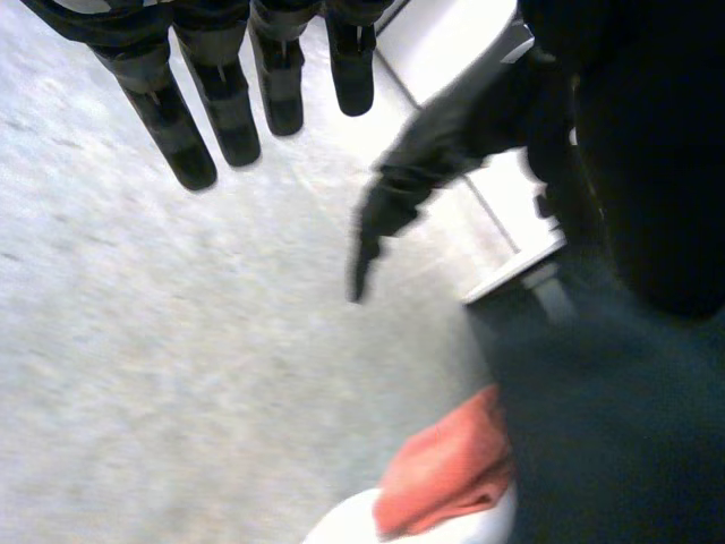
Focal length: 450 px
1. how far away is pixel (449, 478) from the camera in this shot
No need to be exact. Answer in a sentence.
From the viewpoint of this photo, pixel (449, 478) is 48 cm away.
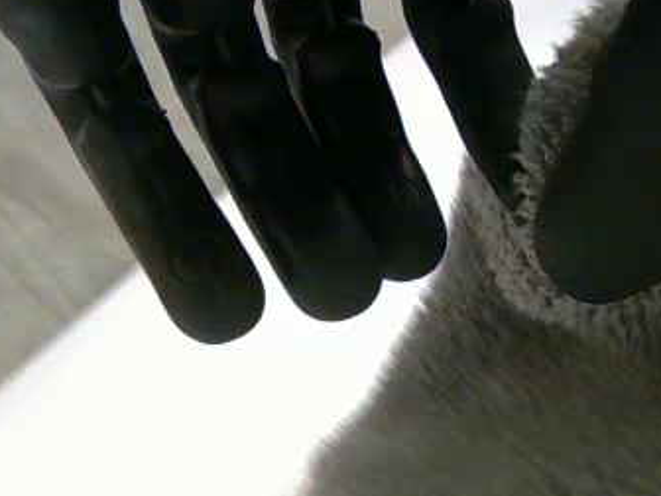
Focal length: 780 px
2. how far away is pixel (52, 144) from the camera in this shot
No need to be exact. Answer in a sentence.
From the viewpoint of this photo, pixel (52, 144) is 59 cm away.
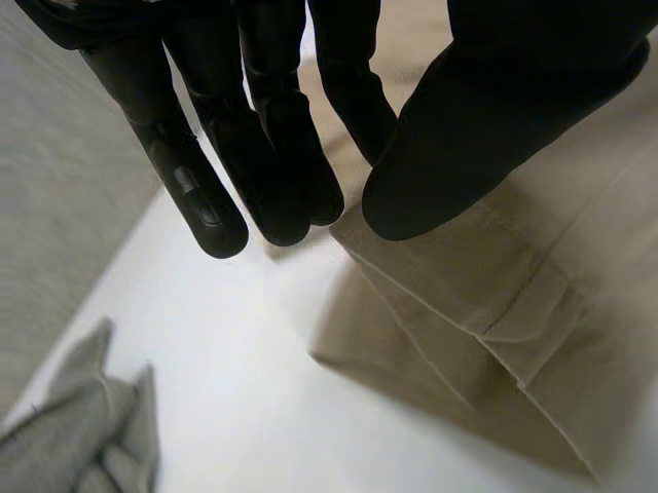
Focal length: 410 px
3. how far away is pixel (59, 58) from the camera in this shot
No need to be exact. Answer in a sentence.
From the viewpoint of this photo, pixel (59, 58) is 58 cm away.
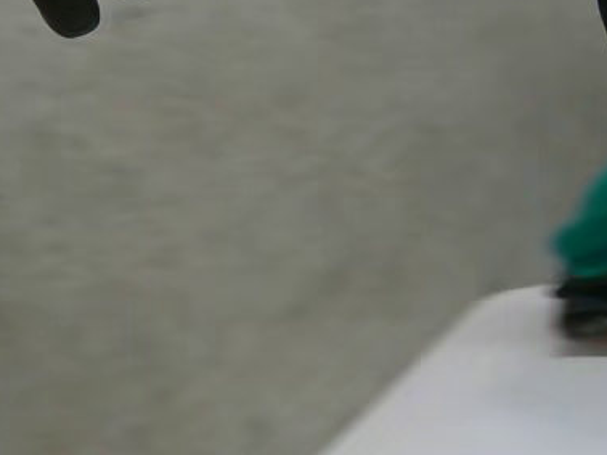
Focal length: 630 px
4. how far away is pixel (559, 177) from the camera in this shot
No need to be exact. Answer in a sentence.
From the viewpoint of this photo, pixel (559, 177) is 116 cm away.
